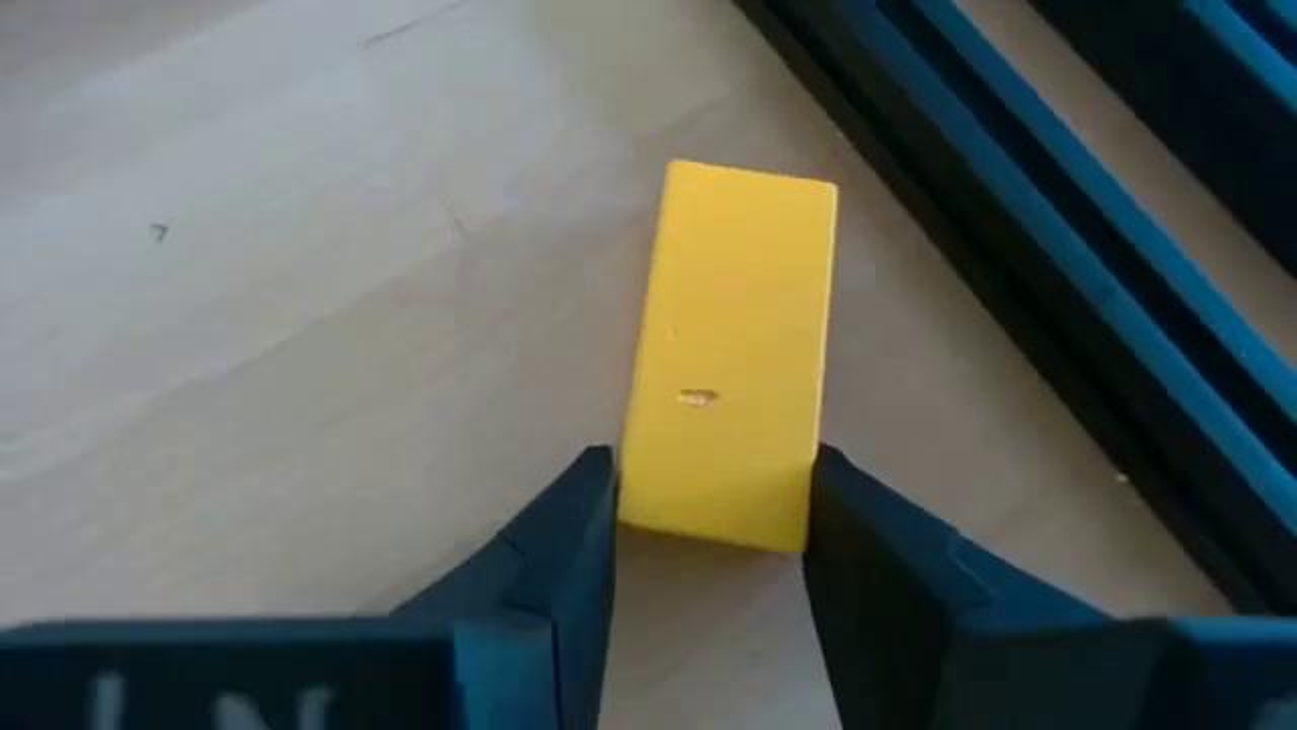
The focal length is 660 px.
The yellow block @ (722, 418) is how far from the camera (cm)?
9.8 centimetres
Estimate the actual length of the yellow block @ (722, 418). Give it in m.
0.059 metres
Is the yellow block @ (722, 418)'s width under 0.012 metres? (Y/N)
N
